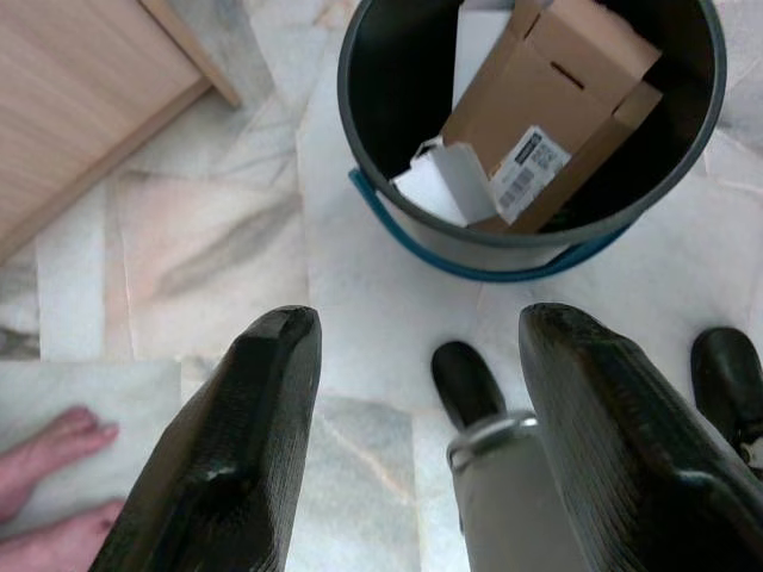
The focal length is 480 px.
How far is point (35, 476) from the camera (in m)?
0.646
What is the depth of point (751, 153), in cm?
61.0
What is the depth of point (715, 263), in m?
0.590
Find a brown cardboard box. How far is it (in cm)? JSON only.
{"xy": [557, 95], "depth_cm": 44.8}
